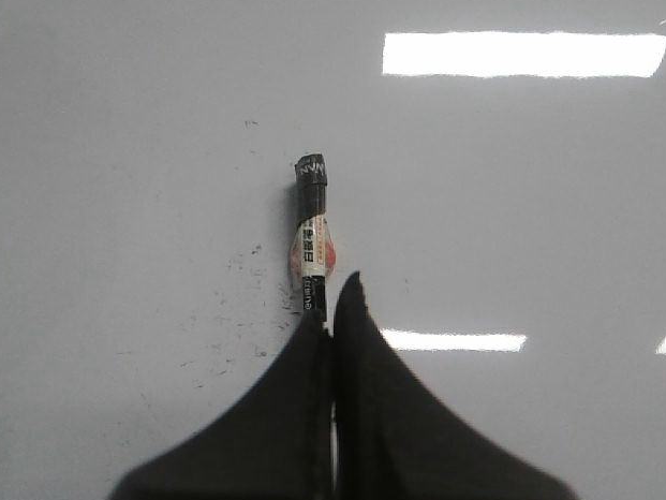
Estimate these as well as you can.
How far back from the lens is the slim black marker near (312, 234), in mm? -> Somewhere near 315 mm.
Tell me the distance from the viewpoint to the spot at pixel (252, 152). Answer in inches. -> It's 14.5 in away.
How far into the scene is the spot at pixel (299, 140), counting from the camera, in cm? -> I'd estimate 37.1 cm.
